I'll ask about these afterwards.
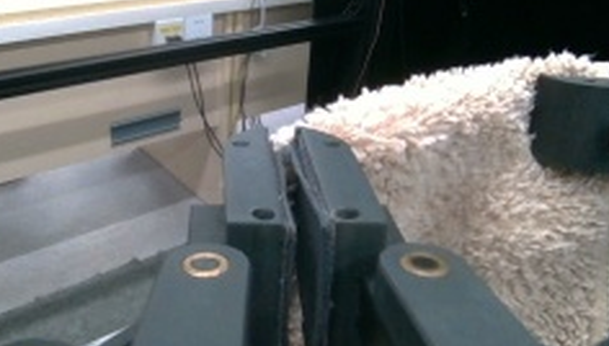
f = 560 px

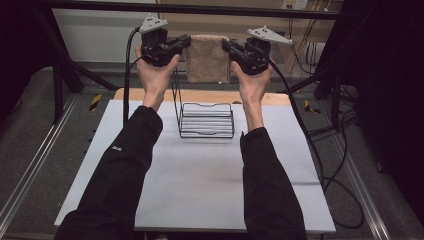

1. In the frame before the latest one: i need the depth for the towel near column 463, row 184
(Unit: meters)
Roughly 0.17 m.
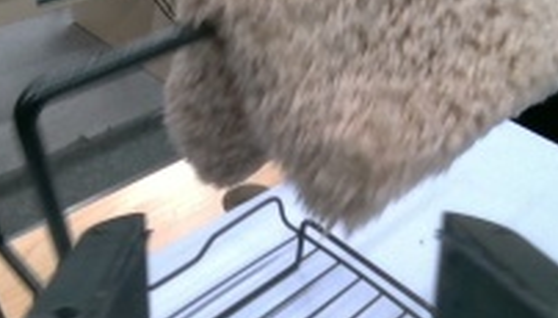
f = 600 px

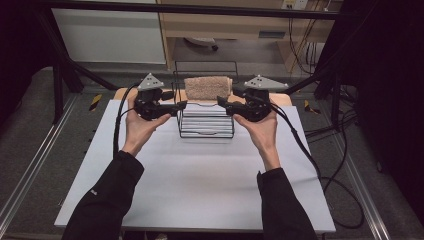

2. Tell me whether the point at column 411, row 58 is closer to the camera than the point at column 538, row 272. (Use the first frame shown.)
no
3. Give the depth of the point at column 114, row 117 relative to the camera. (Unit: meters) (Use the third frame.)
Depth: 1.63 m.
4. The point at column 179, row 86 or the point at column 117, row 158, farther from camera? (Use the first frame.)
Farther: the point at column 117, row 158
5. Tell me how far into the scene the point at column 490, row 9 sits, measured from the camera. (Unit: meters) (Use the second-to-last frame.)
0.15 m, roughly.
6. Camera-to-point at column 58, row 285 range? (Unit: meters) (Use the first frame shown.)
Approximately 1.44 m.
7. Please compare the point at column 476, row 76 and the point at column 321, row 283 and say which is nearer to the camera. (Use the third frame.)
That would be the point at column 476, row 76.
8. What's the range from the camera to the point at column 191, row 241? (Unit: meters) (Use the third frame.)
Depth: 0.44 m.
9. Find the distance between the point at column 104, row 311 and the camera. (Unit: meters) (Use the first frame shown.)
Maybe 1.39 m.
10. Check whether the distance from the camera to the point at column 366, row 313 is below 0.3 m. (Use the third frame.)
no
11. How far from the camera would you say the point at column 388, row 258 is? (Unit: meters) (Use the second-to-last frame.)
It's roughly 0.44 m from the lens.
